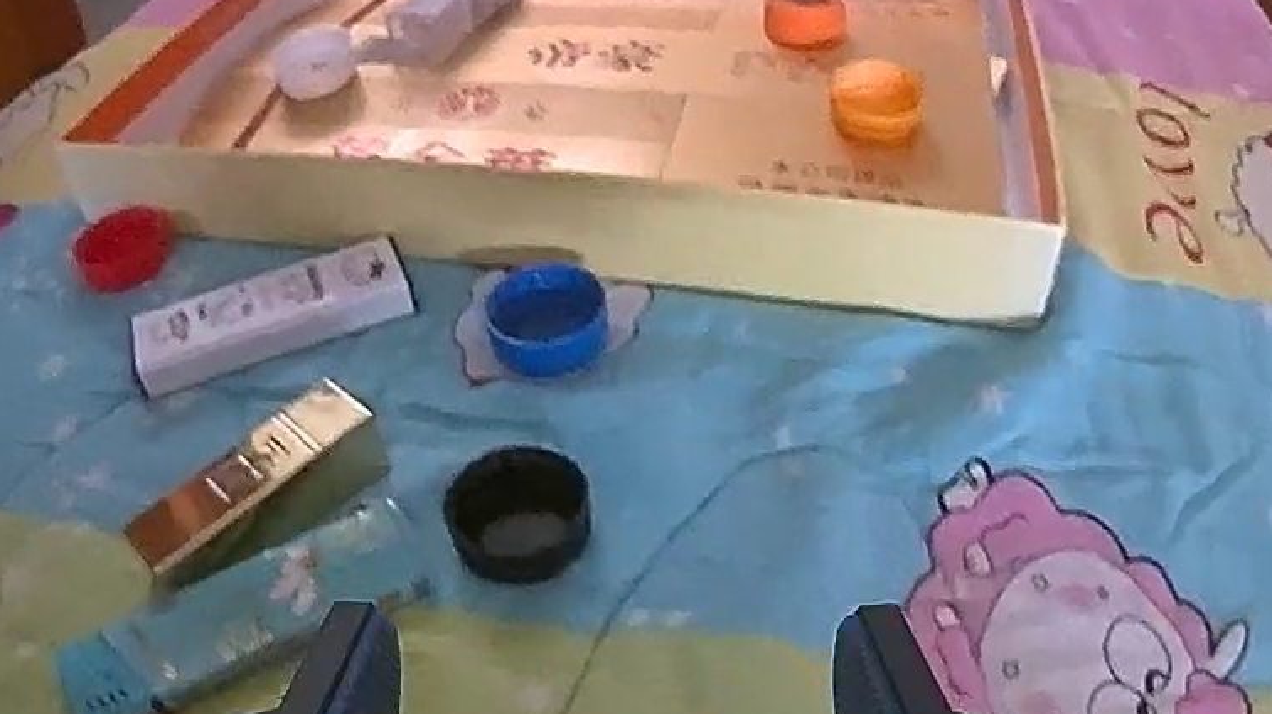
**Question:** Find the true width of the blue cap seen at (545, 317).
A. 3.0 centimetres
B. 1.5 centimetres
**Answer:** A.

**Question:** I want to know how far the red cap seen at (123, 248) is from the camera.
A. 29.1 centimetres
B. 111.0 centimetres
C. 45.5 centimetres
D. 71.0 centimetres
**Answer:** A.

